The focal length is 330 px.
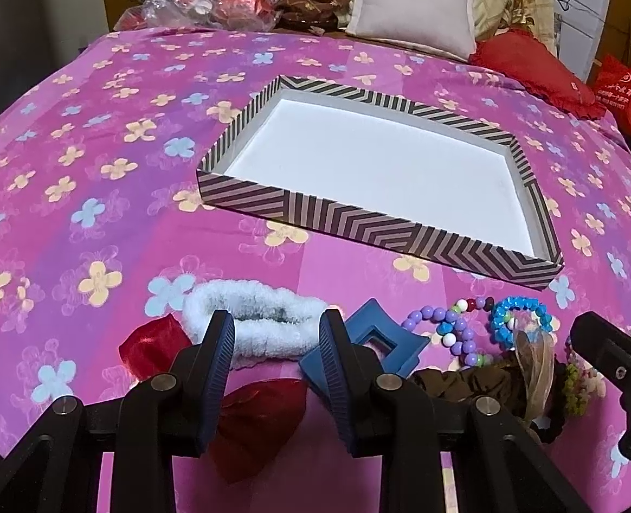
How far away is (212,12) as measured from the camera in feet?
2.37

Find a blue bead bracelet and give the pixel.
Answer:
[519,310]

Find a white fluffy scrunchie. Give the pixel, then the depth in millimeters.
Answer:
[277,302], 184 millimeters

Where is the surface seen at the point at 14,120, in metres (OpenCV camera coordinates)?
(-0.530, -0.236, 0.372)

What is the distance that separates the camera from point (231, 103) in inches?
14.94

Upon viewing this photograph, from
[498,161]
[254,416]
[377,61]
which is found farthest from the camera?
[377,61]

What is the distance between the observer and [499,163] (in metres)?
0.38

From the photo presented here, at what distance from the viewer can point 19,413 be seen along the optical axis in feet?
0.47

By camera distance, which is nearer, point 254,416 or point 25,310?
point 254,416

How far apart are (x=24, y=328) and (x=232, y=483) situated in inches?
7.69

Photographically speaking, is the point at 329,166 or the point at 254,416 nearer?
the point at 254,416

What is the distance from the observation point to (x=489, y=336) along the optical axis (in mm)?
228

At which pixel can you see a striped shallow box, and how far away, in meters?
(358, 222), 0.252 meters

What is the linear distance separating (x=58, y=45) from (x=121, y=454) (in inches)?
73.35

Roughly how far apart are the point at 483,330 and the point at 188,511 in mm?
235

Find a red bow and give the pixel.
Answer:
(153, 341)

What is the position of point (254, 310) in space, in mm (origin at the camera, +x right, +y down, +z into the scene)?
(-33, 30, 182)

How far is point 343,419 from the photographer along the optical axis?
0.257ft

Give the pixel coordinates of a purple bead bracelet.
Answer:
[435,329]

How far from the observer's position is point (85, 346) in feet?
0.61

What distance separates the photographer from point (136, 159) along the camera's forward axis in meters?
0.32

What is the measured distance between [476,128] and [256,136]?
28.2 centimetres
